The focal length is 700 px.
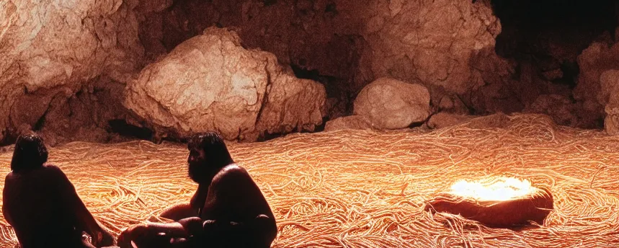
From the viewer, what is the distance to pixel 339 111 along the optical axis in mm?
8706

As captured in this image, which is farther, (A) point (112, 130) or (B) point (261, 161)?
(A) point (112, 130)

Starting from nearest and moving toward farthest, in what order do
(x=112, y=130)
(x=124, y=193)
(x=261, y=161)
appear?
(x=124, y=193)
(x=261, y=161)
(x=112, y=130)

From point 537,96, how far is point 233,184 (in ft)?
18.3

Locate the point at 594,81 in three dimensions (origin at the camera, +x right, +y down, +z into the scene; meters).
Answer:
(3.34, -0.50, 8.18)

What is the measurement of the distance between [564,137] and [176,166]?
3.99 metres

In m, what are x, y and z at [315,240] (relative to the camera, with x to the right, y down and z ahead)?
(0.04, 0.75, 4.53)

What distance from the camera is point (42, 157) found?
13.1 feet

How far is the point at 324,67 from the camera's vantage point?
29.3ft

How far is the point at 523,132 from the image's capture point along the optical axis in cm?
753

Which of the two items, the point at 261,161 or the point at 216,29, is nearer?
the point at 261,161

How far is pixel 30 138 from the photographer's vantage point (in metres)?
3.97

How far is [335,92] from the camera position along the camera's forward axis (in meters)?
8.88

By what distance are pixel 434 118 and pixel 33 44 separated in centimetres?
437

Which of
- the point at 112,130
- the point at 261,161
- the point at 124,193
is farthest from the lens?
the point at 112,130

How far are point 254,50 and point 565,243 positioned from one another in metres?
4.47

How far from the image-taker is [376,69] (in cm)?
884

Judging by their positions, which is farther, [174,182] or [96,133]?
[96,133]

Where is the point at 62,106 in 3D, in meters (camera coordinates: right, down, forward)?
(-2.74, -0.19, 7.85)

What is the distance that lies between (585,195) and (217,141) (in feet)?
9.87

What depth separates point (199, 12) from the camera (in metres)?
8.48

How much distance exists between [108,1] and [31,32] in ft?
3.12

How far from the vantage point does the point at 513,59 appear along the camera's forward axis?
28.3 feet
